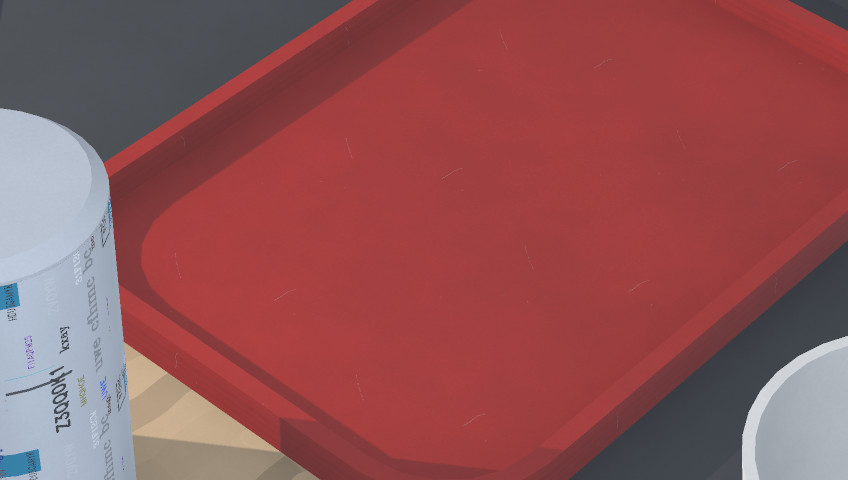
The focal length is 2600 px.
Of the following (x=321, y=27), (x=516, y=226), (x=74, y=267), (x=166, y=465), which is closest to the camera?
(x=74, y=267)

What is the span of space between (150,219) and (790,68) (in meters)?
0.22

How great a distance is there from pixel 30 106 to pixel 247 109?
0.07m

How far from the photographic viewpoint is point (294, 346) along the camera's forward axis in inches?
30.26

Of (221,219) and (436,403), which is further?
(221,219)

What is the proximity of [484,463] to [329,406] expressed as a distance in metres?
0.05

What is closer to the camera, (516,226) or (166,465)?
(166,465)

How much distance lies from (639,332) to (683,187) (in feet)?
0.22

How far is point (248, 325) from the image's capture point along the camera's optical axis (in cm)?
77.5

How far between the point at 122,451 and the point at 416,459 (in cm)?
8.9

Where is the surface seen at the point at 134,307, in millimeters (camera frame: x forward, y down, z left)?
(763, 20, 85)

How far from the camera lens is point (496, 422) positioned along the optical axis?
2.451ft

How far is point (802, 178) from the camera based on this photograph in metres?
0.83

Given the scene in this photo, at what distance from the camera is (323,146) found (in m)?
0.83

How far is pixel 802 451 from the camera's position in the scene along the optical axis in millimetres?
634

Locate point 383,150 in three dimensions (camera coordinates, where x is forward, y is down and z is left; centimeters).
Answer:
(83.4, -2.9, 1.3)

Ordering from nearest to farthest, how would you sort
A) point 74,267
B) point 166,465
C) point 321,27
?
point 74,267 → point 166,465 → point 321,27

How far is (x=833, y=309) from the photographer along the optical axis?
79.0 centimetres

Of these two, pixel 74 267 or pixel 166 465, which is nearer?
pixel 74 267

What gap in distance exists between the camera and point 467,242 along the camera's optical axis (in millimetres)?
803

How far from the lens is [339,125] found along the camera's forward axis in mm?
843

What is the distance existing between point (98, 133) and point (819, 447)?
0.30 meters

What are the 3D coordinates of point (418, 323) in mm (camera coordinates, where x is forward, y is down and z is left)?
(776, 25, 2)
